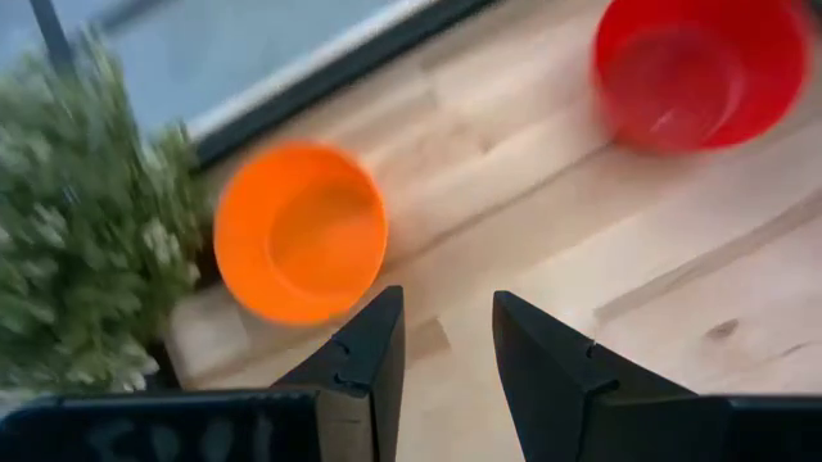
In gripper-forward terms, how far away is the orange bowl seen at (302, 231) from the tips? No need to be exact. Don't use digits. twenty-two centimetres
How much further along its pointing direction must the tool tip go to reach the level of the plant seen at (77, 231)? No need to be exact. Don't use digits. eight centimetres
If I wanted my jaws lined up with the plant seen at (77, 231), how far would I slide sideways? No need to be exact. Don't use digits. left sixteen centimetres
What lateral correction lines the TCP up with the orange bowl seen at (302, 231)? No need to be exact. Don't use digits. left ten centimetres
